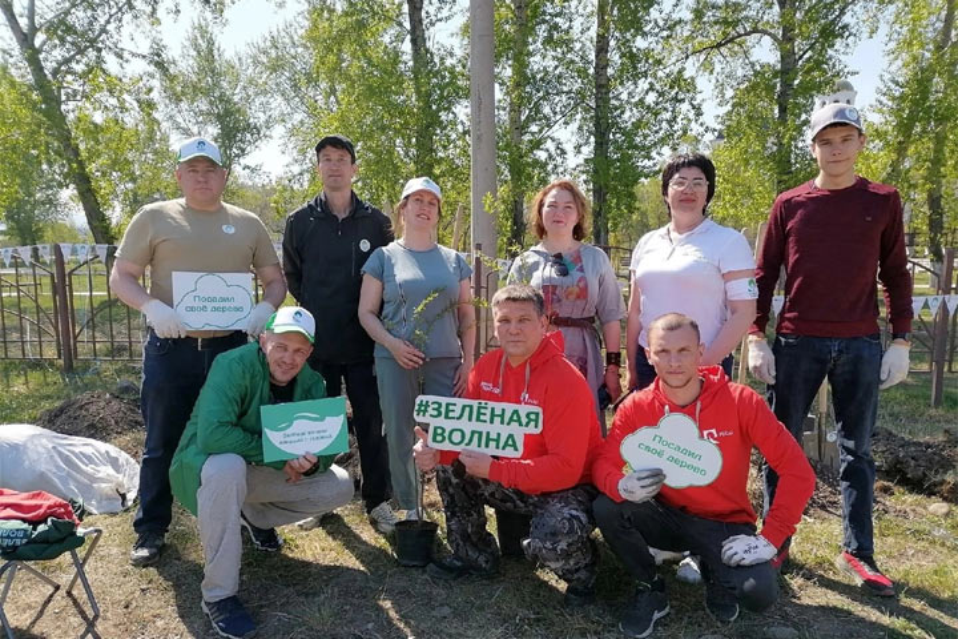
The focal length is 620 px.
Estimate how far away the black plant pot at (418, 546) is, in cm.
333.4
